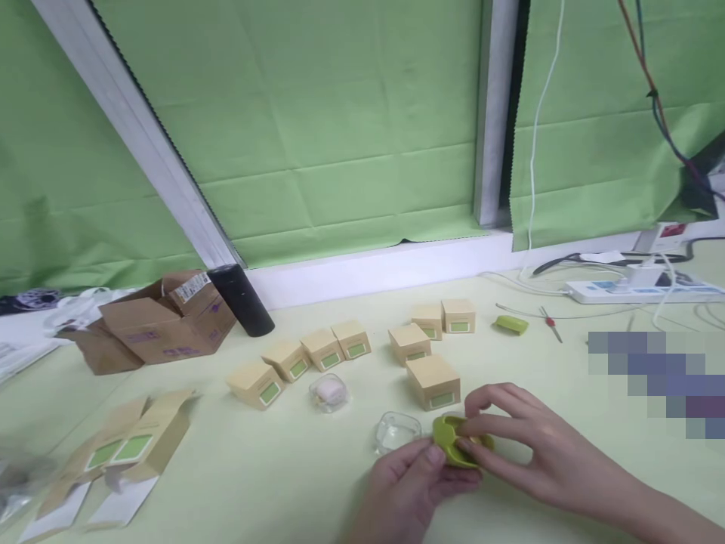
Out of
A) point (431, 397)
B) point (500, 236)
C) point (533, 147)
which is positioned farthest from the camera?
point (500, 236)

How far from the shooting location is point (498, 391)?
23.1 cm

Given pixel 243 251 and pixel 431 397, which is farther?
pixel 243 251

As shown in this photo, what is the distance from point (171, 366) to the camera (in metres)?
0.492

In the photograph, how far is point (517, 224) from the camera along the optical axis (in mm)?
634

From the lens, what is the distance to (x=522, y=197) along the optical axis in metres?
0.610

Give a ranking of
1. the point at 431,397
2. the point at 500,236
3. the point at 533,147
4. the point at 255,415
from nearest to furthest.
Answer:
the point at 431,397
the point at 255,415
the point at 533,147
the point at 500,236

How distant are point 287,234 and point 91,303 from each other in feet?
1.540

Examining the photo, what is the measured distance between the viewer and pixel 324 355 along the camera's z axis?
0.412 metres

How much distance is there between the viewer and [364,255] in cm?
64.8

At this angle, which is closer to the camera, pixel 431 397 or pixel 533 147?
pixel 431 397

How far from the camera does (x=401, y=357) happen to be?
1.341ft

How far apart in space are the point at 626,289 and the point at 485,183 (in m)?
0.420

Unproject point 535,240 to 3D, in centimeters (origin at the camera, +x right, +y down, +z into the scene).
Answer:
(45.7, -11.1, 66.1)

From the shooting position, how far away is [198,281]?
52.3cm

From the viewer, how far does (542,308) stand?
520mm

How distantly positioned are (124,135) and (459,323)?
821 millimetres

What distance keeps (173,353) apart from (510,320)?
0.680 meters

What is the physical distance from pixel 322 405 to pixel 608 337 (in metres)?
0.481

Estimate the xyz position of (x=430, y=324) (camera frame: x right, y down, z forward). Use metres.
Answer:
(0.123, 0.126, 0.451)

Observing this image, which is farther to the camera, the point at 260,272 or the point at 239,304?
the point at 260,272

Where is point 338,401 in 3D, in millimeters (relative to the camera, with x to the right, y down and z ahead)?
(-35, 244, 346)

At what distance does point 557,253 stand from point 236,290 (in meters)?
0.836
